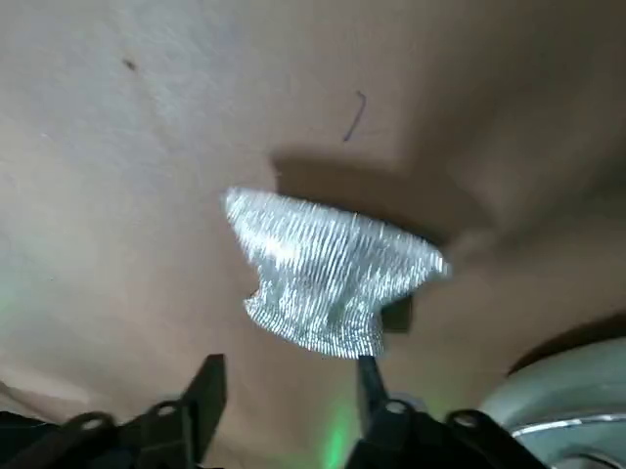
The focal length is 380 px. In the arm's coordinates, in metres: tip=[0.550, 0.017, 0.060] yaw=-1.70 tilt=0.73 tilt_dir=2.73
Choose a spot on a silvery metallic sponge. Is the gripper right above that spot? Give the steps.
Silvery metallic sponge: at (327, 270)
Spot straight below the gripper: (311, 308)
Gap right in the image ≈ 0.007 m
Gap up in the image ≈ 0.029 m
Image right, in the arm's axes = (cos(yaw), sin(yaw)) = (cos(-1.70), sin(-1.70)) = (-0.129, -0.992)
Image up, in the arm's axes = (-sin(yaw), cos(yaw)) = (0.992, -0.129)
Move = gap right × image right + gap up × image up = 0.007 × (-0.129, -0.992) + 0.029 × (0.992, -0.129) = (0.028, -0.011) m
New position = tip + move = (0.550, 0.017) + (0.028, -0.011) = (0.578, 0.006) m
Length of the move = √(0.028² + (-0.011)²) = 0.030 m
Lined up (within 0.02 m)? 0.030 ≥ 0.02, so no
